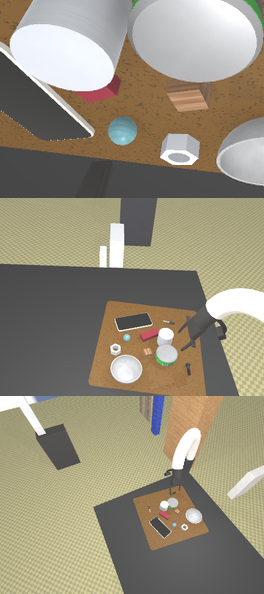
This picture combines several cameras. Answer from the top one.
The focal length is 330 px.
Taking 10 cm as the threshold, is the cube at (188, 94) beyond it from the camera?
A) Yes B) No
A) Yes
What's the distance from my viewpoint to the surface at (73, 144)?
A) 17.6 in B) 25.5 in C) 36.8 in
A) 17.6 in
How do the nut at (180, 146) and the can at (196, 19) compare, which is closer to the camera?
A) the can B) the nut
A) the can
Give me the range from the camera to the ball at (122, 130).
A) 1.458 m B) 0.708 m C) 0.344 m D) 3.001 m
C) 0.344 m
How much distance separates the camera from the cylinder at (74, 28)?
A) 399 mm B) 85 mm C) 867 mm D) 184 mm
D) 184 mm
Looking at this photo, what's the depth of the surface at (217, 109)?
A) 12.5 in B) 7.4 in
A) 12.5 in
